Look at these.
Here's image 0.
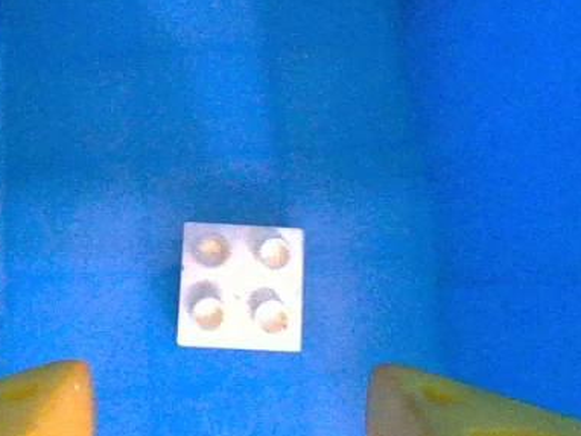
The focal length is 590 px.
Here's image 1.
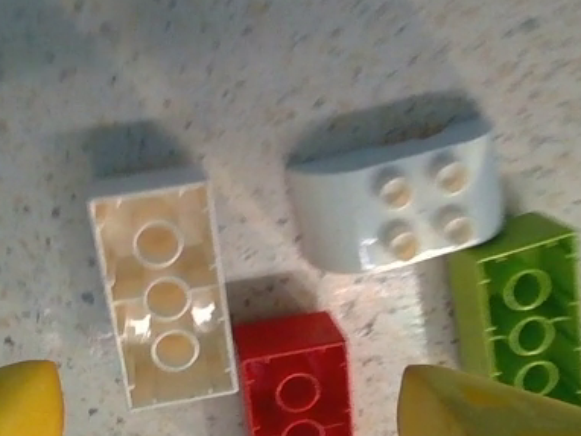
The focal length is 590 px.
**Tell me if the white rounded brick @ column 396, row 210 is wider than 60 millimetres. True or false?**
False

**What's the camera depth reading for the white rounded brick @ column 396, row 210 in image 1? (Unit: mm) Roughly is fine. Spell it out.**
One hundred sixty-one millimetres

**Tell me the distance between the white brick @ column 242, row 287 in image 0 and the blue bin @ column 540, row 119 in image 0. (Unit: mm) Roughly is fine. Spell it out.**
Seventy-nine millimetres

